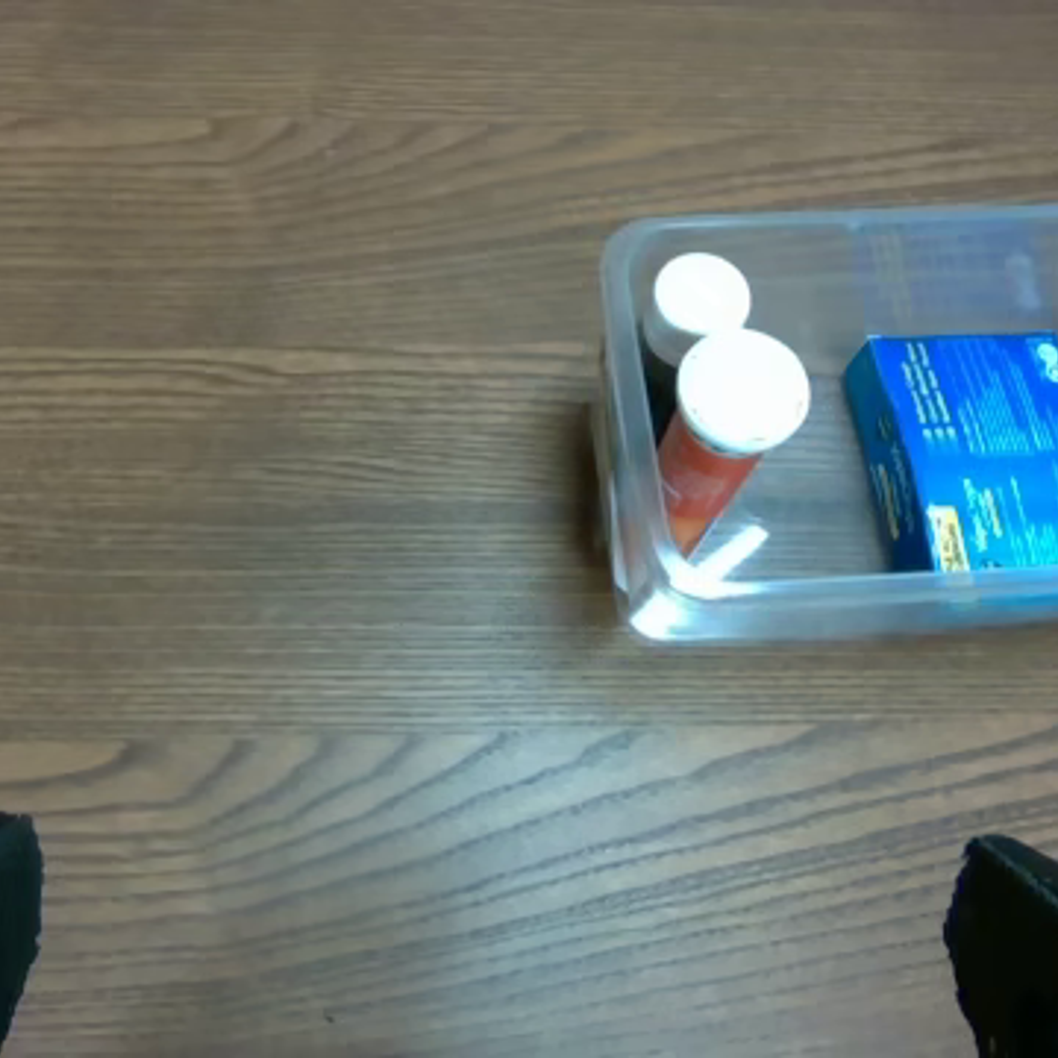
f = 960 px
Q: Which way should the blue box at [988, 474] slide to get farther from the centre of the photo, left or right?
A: Right
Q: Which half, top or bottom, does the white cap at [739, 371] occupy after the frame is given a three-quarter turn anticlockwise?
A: Bottom
